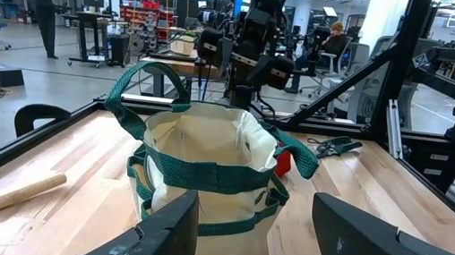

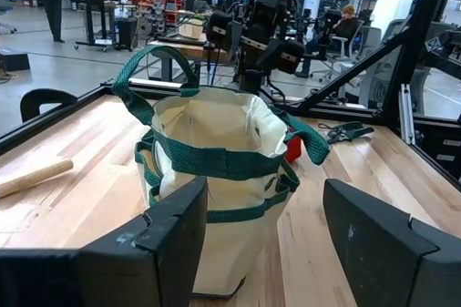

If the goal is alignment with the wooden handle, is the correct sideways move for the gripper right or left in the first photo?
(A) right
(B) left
(B) left
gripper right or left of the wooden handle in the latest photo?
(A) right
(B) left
(A) right
